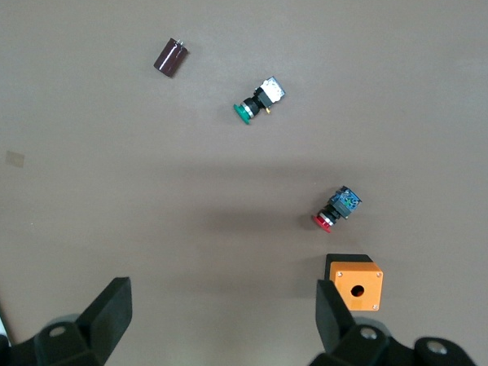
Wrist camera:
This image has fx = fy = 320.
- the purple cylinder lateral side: left
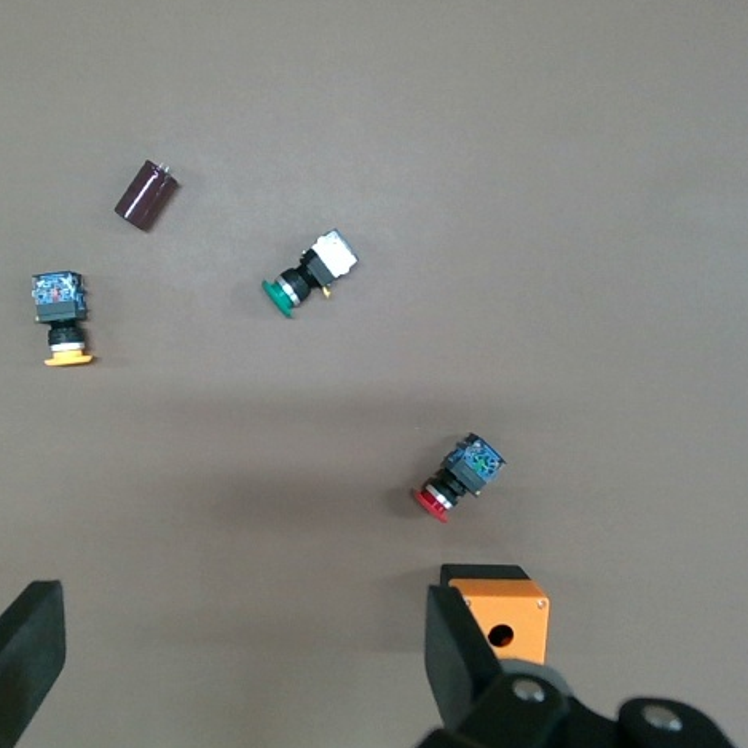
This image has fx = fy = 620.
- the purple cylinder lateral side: left
